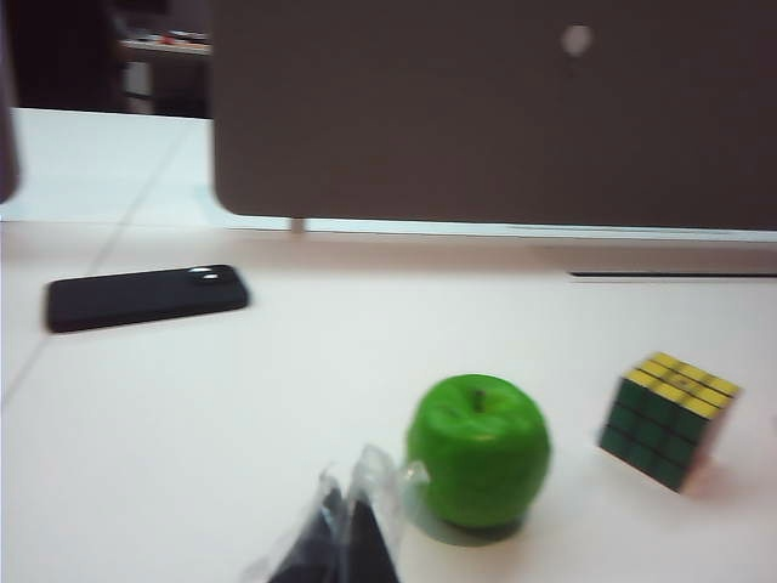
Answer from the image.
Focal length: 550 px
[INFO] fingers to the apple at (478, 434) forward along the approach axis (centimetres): 14.1
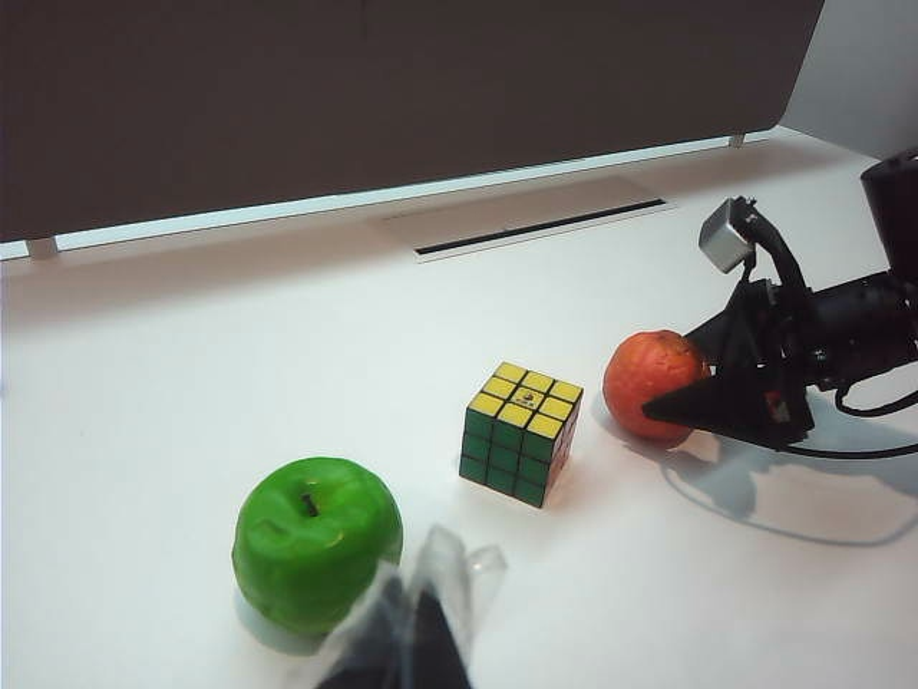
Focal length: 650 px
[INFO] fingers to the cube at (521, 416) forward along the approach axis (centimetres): 25.1
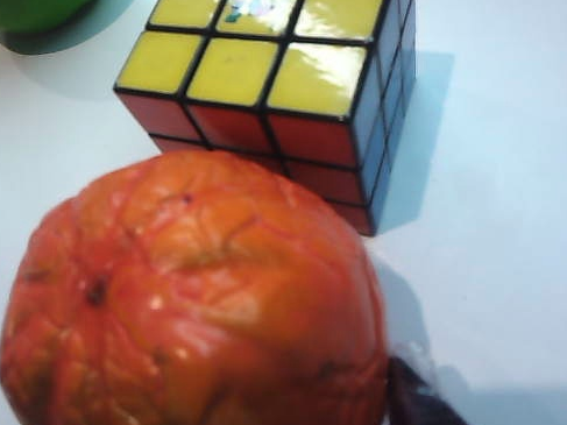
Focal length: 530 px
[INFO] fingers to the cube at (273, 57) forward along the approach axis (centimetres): 4.6
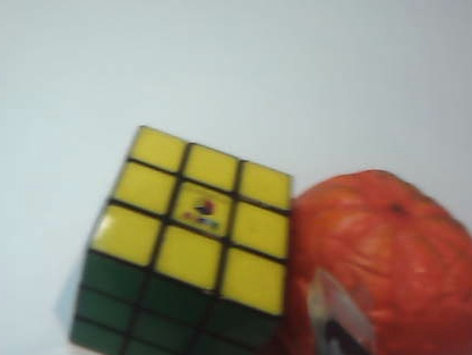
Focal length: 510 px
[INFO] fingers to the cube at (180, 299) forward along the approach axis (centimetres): 3.8
